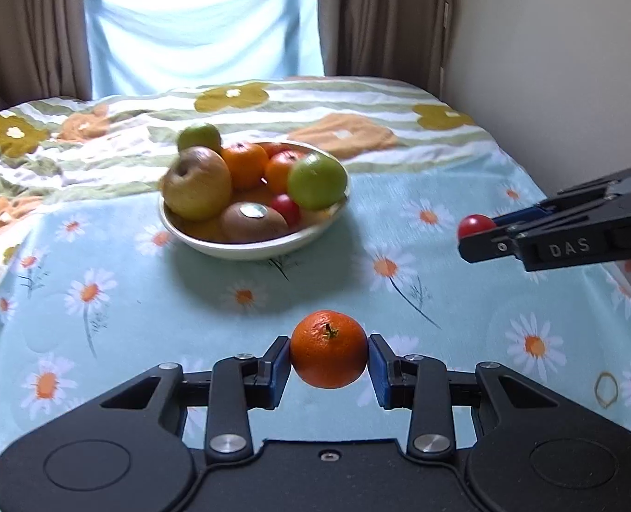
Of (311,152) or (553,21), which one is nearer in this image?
(311,152)

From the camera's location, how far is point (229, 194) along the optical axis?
13.07 inches

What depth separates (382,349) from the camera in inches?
4.81

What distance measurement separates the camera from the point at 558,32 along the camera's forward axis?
649 millimetres

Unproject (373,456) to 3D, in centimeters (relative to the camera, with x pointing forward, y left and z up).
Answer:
(5.9, -1.1, -3.9)

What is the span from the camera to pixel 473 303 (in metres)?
0.28

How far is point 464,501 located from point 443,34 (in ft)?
5.34

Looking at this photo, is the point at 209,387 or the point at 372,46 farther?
the point at 372,46

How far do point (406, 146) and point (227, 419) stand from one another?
880 mm

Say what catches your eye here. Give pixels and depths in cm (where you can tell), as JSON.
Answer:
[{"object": "small orange mandarin", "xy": [329, 349], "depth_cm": 13.4}, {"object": "cream oval bowl", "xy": [242, 248], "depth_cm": 27.9}, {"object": "light-blue daisy cloth", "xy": [103, 315], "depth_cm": 26.9}, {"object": "yellow rubber band", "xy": [606, 389]}]

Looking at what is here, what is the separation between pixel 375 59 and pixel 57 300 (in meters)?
1.54

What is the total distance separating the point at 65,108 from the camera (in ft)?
3.62

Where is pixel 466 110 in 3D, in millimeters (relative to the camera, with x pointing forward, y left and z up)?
(1236, -614, 605)

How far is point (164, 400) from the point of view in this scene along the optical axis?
3.01 inches

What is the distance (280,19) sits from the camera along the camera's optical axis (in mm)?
1317

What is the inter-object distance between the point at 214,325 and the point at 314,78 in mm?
1211

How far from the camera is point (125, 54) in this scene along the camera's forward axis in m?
1.25

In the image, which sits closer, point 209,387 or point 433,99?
point 209,387
